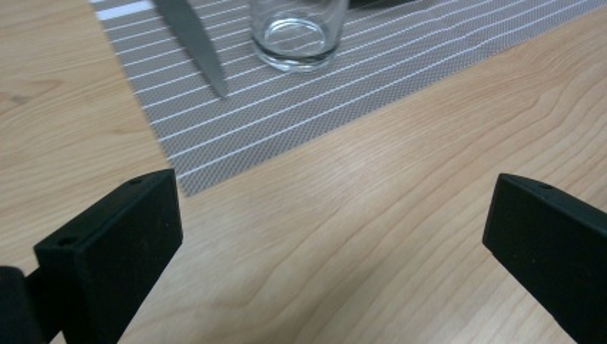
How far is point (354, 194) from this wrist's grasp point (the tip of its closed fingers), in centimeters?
4.4

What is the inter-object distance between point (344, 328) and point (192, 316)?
0.060 m

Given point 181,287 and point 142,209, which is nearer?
point 142,209

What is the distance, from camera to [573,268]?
2.56 inches

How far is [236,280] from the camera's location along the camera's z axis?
0.425 ft

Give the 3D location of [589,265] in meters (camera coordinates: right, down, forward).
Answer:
(0.057, 0.019, 0.062)

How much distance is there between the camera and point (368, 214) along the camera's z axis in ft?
0.491

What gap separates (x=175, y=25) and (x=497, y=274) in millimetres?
234

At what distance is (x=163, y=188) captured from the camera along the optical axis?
8.0cm

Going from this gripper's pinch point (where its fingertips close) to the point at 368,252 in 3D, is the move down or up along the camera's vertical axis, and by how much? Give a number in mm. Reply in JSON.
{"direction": "down", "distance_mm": 29}

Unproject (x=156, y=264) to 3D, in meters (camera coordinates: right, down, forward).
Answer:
(-0.037, 0.023, 0.077)

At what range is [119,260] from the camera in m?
0.063

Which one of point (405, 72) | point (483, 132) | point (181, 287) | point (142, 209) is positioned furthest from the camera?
point (405, 72)

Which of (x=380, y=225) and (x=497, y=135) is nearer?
(x=380, y=225)

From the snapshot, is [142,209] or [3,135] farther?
[3,135]

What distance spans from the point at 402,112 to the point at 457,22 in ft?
0.374

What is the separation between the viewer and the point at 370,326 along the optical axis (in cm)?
12.5

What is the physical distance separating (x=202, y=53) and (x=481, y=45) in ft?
0.648

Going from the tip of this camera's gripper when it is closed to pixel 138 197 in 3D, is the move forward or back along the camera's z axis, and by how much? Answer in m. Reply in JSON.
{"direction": "back", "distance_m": 0.043}

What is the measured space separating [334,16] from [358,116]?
59mm

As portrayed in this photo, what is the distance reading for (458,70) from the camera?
21.0 cm

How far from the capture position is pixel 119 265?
0.063 m

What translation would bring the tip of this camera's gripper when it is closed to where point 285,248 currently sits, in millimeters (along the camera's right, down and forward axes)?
(-18, 26, 25)

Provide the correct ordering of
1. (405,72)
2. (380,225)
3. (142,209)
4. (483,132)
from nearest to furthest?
1. (142,209)
2. (380,225)
3. (483,132)
4. (405,72)

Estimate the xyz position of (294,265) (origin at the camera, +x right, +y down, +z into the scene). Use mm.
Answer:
(-4, 40, 135)

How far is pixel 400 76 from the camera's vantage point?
0.202m

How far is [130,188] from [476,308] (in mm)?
139
